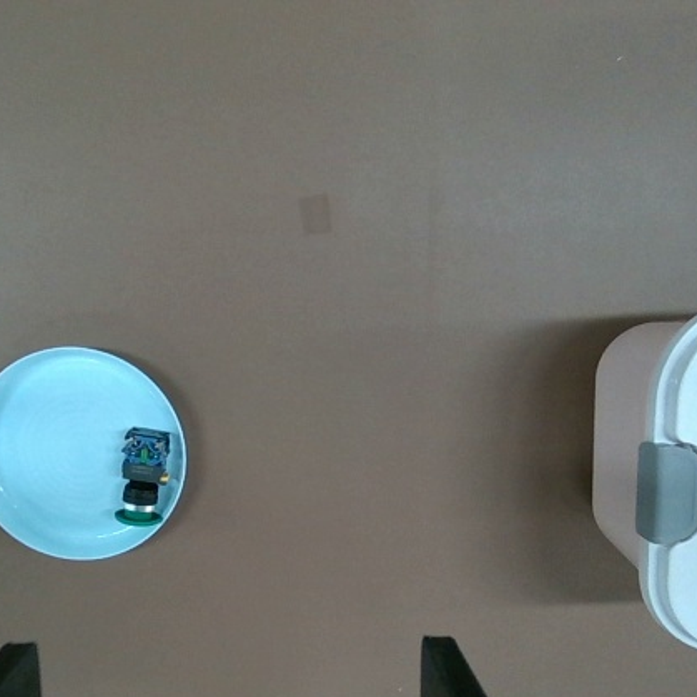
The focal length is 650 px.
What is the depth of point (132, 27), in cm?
49.8
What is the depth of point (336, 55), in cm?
50.1
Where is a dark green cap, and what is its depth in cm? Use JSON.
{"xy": [138, 518], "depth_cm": 54.0}
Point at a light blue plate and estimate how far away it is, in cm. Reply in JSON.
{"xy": [45, 449], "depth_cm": 55.6}
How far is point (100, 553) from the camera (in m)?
0.556
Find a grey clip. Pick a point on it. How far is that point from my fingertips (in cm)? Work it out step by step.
Where the fingertips would meet: at (234, 650), depth: about 16.4 cm
Grey clip: at (669, 493), depth: about 40.1 cm
Ahead = object depth - fingertip depth = 40.1 - 16.4 = 23.7 cm
Right of the fingertips: about 25.8 cm
Down from the fingertips: about -0.8 cm
Total distance = sqrt(ahead^2 + right^2 + down^2) = sqrt(23.7^2 + 25.8^2 + (-0.8)^2) = 35.0 cm
